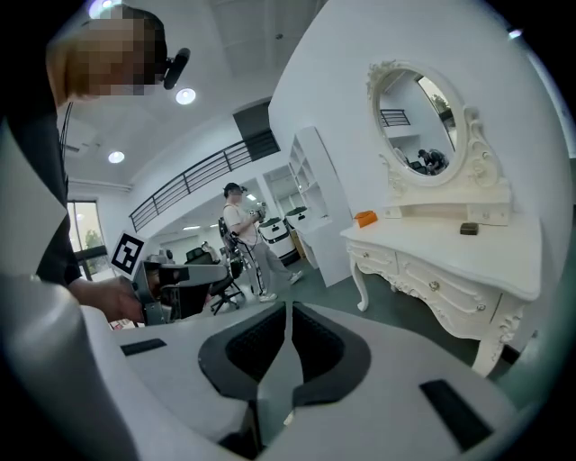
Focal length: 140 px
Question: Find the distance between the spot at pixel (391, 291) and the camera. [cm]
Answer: 103.8

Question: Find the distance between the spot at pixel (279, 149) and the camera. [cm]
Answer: 341.7

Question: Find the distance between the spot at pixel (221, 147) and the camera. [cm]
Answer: 327.1

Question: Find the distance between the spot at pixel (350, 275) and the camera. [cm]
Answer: 158.9

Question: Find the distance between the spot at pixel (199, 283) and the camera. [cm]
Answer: 19.8

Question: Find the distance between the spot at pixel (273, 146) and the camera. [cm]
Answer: 338.2

